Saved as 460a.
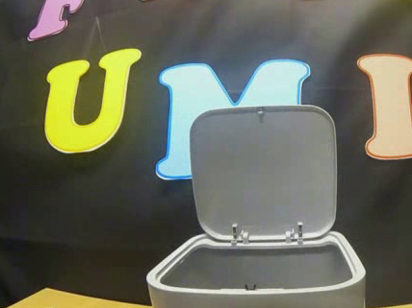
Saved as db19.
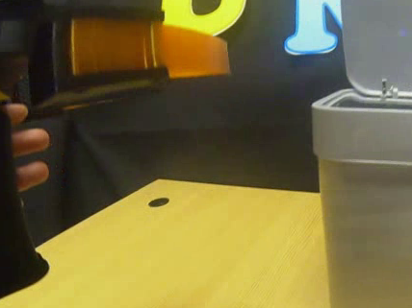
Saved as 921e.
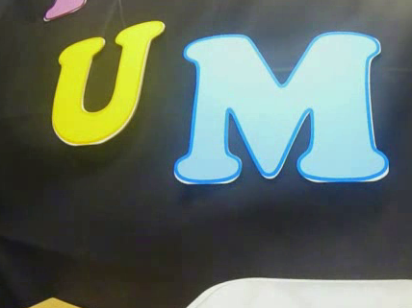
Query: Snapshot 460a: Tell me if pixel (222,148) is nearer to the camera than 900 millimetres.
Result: Yes.
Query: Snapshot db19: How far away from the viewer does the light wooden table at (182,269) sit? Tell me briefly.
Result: Estimated at 476 millimetres.
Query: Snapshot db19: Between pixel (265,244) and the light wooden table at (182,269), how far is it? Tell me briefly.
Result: Roughly 154 millimetres in a straight line.
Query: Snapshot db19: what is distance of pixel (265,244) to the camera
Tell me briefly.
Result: Looks like 501 millimetres.
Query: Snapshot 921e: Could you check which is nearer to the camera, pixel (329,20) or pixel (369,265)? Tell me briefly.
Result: pixel (369,265)
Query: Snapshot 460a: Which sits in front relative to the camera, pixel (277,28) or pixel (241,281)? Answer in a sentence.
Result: I'd say pixel (241,281).
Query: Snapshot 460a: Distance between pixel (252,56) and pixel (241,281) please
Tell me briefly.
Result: About 577 millimetres apart.
